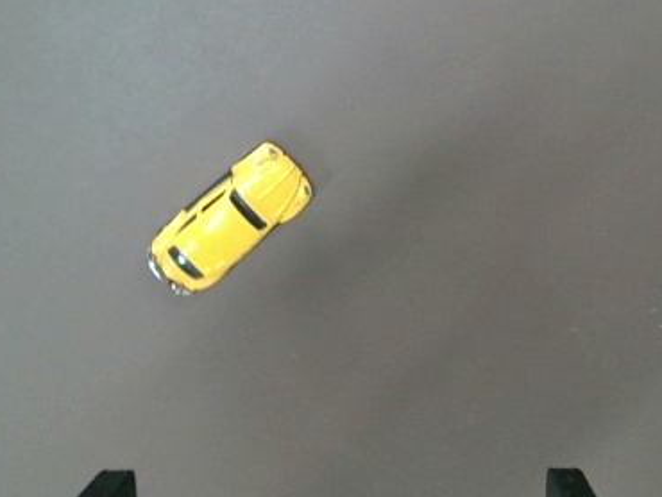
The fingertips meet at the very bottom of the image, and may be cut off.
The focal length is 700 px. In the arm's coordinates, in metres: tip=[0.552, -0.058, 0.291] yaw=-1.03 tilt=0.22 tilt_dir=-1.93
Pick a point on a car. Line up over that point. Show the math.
Car: pixel (229, 217)
Where the gripper would land: (308, 203)
Gap right in the picture ≈ -0.047 m
Gap up in the picture ≈ -0.001 m
Picture right, in the arm's axes = (cos(yaw), sin(yaw)) = (cos(-1.03), sin(-1.03)) = (0.515, -0.857)
Picture up, in the arm's axes = (-sin(yaw), cos(yaw)) = (0.857, 0.515)
Move = gap right × picture right + gap up × picture up = -0.047 × (0.515, -0.857) + (-0.001) × (0.857, 0.515) = (-0.025, 0.040) m
New position = tip + move = (0.552, -0.058) + (-0.025, 0.040) = (0.527, -0.018) m
Distance to move = √((-0.025)² + 0.040²) = 0.047 m
Already lined up (within 0.02 m)? 0.047 ≥ 0.02, so no
